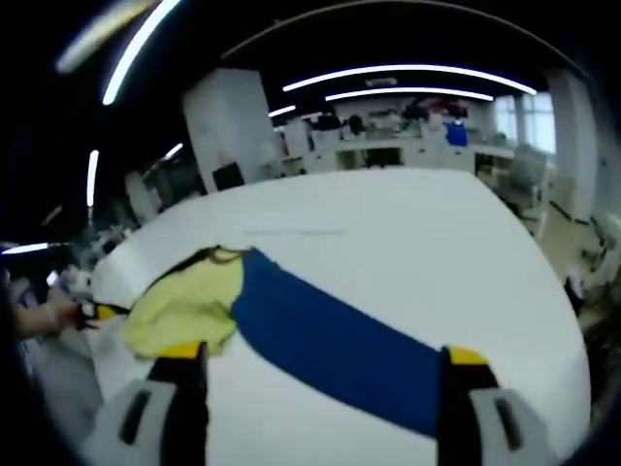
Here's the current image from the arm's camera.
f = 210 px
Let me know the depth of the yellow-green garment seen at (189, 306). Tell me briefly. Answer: Roughly 28.8 cm.
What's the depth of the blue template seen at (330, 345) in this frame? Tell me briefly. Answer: Around 21.8 cm.
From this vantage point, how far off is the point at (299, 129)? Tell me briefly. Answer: Estimated at 215.6 cm.
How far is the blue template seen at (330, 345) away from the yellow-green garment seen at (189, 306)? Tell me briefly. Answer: About 24.5 cm.
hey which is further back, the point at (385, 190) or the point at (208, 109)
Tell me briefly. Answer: I'd go with the point at (208, 109).
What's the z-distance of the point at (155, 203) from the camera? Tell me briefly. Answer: Approximately 409.3 cm.
